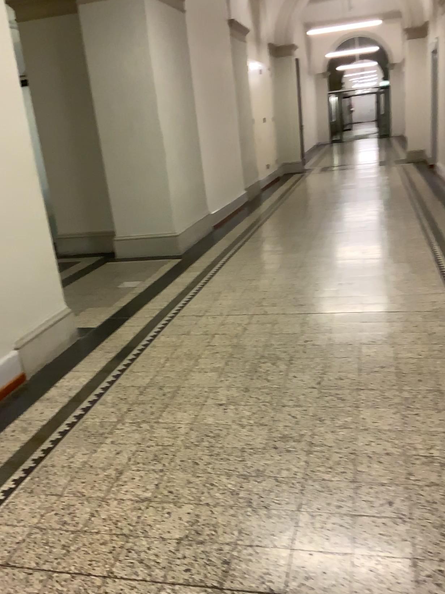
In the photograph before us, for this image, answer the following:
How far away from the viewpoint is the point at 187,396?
3.16 meters

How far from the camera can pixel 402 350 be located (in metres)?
3.41

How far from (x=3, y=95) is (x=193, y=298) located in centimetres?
215

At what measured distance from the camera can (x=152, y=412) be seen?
119 inches

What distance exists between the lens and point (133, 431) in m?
2.85

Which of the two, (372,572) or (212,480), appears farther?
(212,480)

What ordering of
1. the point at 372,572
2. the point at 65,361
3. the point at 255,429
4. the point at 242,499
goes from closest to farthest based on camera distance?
the point at 372,572 → the point at 242,499 → the point at 255,429 → the point at 65,361

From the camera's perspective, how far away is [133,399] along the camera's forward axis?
3201mm

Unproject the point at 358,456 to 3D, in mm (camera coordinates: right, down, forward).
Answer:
(575, 672, 2439)

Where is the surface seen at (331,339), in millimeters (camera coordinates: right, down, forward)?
(697, 272, 3691)

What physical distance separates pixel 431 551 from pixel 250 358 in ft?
5.94

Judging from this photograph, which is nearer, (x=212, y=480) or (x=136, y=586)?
(x=136, y=586)

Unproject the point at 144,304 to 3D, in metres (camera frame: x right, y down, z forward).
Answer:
(-0.66, 0.06, 4.85)

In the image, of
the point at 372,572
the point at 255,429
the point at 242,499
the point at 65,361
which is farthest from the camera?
the point at 65,361

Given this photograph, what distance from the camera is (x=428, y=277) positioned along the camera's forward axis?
469cm

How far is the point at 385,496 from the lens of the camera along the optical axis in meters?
2.16

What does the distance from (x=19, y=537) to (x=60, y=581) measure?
12.6 inches

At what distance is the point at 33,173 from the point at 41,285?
728 millimetres

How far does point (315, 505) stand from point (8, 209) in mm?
2499

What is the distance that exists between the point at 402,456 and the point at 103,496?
4.07 feet

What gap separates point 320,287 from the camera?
4.73 metres

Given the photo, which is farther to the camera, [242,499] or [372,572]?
[242,499]

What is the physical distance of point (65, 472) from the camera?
2.56 metres
